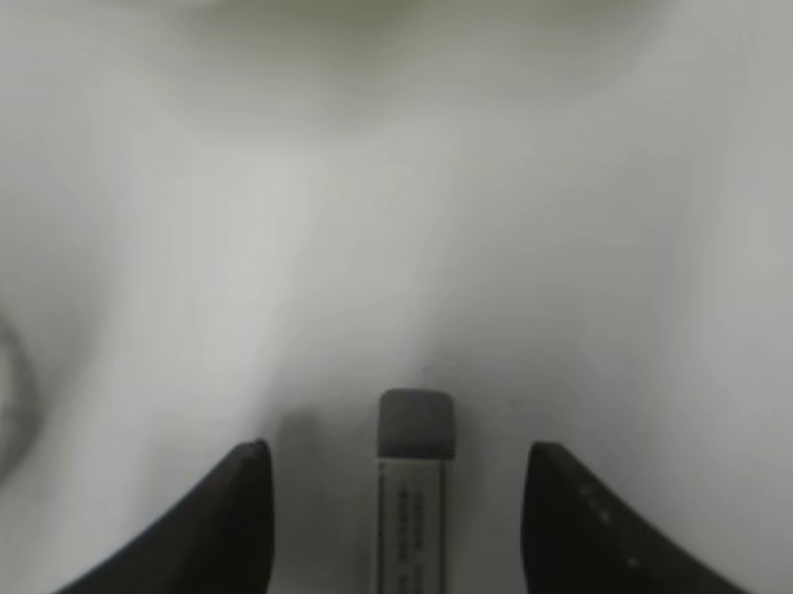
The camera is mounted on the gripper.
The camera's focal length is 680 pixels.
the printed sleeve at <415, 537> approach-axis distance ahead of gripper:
0.008m
